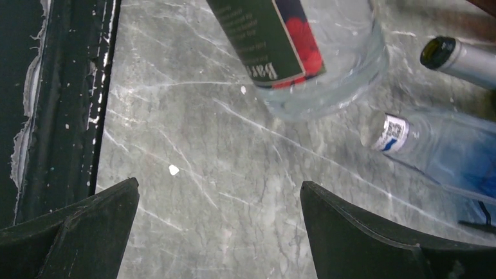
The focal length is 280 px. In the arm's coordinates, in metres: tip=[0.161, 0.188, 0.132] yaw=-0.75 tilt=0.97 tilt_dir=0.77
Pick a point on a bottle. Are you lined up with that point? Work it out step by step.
Bottle: pixel (438, 141)
Spot straight below the gripper: (213, 184)
Offset right in the picture ≈ 0.168 m
Offset up in the picture ≈ 0.034 m
Picture right, in the arm's axes = (cos(yaw), sin(yaw)) = (cos(-0.75), sin(-0.75)) = (0.732, -0.682)
Picture up, in the arm's axes = (-sin(yaw), cos(yaw)) = (0.682, 0.732)
Move = offset right × picture right + offset up × picture up = 0.168 × (0.732, -0.682) + 0.034 × (0.682, 0.732) = (0.146, -0.090) m
New position = tip + move = (0.161, 0.188) + (0.146, -0.090) = (0.307, 0.098) m
Distance to move = √(0.146² + (-0.090)²) = 0.172 m
Lined up (within 0.02 m)? 0.172 ≥ 0.02, so no
